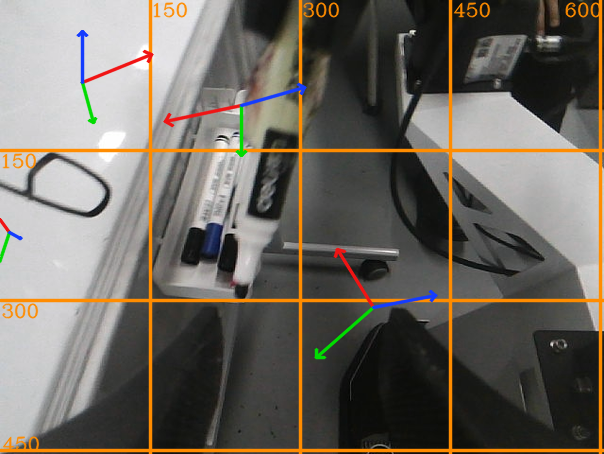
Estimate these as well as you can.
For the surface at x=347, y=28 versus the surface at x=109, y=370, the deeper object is the surface at x=109, y=370.
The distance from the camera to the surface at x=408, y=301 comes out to 46.7 inches.
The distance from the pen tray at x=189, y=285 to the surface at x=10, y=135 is 8.6 inches.
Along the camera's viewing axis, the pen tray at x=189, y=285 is 16.1 inches out.
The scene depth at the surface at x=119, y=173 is 9.9 inches.
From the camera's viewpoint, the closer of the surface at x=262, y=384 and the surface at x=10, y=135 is the surface at x=10, y=135.
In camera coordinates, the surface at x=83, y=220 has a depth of 9.0 inches.
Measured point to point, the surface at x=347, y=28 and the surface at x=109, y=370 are 7.2 inches apart.
